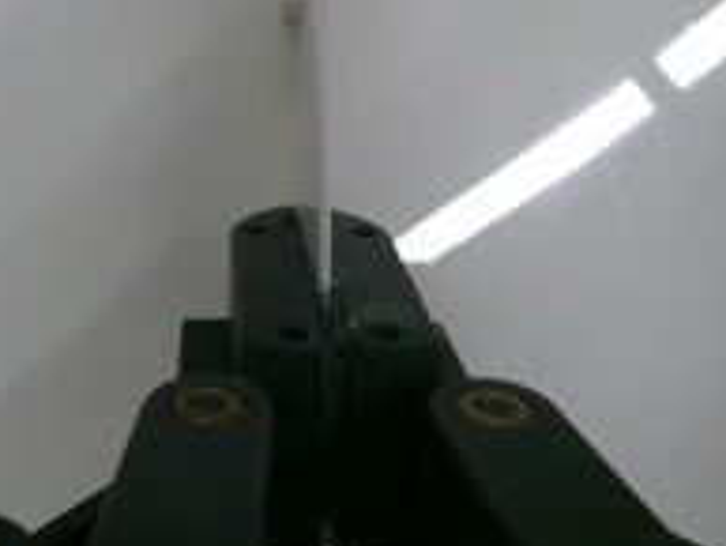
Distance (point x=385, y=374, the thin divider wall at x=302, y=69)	9.7 centimeters
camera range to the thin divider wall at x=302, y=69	16.5 centimeters
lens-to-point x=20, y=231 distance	16.6 centimeters
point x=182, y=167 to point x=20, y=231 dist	3.8 centimeters
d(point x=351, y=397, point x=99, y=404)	10.4 centimeters
